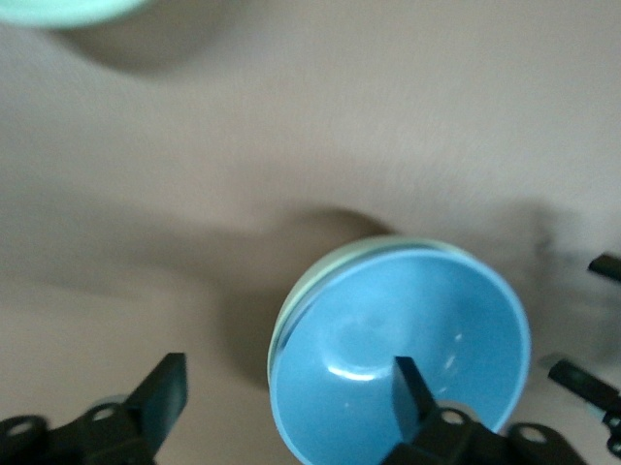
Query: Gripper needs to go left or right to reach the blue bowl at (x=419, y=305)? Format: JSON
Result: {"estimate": "right"}
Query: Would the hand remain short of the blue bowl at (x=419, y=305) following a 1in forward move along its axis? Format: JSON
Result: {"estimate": true}
